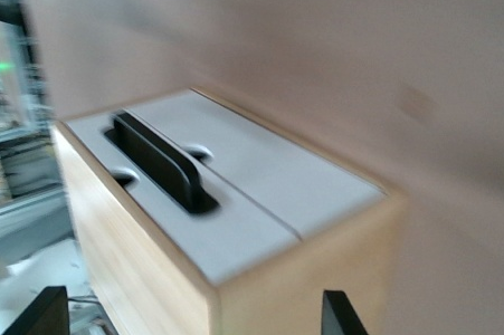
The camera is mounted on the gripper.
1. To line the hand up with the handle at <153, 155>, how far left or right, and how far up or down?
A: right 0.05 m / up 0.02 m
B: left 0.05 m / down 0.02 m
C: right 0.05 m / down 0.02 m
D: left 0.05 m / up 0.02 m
D: left 0.05 m / up 0.02 m
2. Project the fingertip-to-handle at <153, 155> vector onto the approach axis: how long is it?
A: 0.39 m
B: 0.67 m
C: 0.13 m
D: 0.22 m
D: 0.22 m
